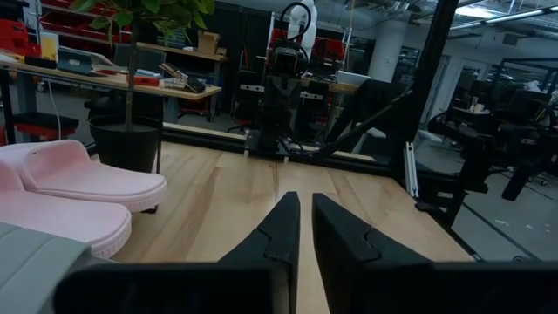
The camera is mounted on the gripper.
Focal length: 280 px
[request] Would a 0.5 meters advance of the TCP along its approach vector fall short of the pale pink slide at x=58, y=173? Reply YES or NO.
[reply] NO
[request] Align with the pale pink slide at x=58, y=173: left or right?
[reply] Left
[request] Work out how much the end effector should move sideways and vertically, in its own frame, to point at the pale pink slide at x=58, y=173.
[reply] Left: 0.290 meters, down: 0.080 meters
